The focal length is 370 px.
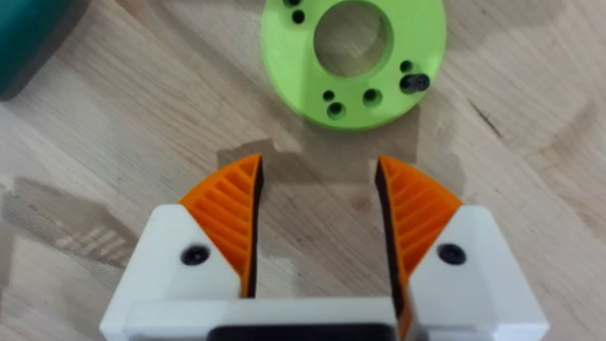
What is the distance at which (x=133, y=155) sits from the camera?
0.222 m

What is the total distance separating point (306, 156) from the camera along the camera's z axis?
21.8 cm

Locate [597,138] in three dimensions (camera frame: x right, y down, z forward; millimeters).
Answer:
(167, -18, 205)

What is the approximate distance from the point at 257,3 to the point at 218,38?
2.7 centimetres

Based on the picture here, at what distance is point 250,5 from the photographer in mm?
187

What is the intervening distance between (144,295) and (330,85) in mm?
120

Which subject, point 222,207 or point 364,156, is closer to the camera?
point 222,207

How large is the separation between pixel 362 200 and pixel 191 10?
142 mm

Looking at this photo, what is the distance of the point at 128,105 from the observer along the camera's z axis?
0.690 feet

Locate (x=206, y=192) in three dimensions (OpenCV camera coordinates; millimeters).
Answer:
(-45, 10, 176)

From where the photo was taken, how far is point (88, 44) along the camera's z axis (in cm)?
19.8

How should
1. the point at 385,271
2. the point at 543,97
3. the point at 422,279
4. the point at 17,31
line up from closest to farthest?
the point at 422,279 → the point at 17,31 → the point at 543,97 → the point at 385,271

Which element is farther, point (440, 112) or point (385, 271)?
point (385, 271)

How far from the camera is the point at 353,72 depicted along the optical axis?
0.646 ft

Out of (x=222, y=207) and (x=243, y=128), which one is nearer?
(x=222, y=207)

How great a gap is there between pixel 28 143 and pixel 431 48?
23.1 centimetres

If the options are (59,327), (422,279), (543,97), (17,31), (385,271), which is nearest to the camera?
(422,279)

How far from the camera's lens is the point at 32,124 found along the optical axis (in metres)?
0.217

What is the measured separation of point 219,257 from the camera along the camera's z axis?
0.472 feet

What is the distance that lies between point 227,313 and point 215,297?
0.012m

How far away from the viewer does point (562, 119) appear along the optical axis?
20.2 cm

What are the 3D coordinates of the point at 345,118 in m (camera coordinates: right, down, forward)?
(0.022, -0.027, 0.187)

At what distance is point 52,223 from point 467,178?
26.1cm
